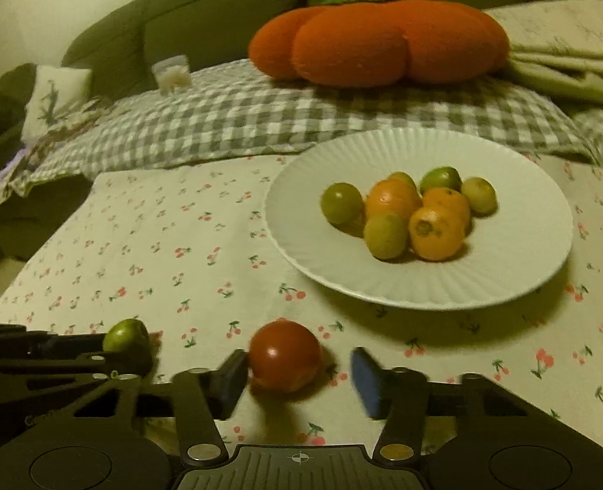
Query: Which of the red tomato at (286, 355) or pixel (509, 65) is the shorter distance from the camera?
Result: The red tomato at (286, 355), it seems.
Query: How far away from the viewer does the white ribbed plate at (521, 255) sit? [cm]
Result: I'd estimate 15.8 cm.
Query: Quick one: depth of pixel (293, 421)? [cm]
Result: It's 14.1 cm away.
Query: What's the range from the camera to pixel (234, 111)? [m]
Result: About 0.381 m from the camera.
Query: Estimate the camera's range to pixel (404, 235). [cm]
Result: About 18.3 cm from the camera.
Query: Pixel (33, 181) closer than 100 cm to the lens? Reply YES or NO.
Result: YES.
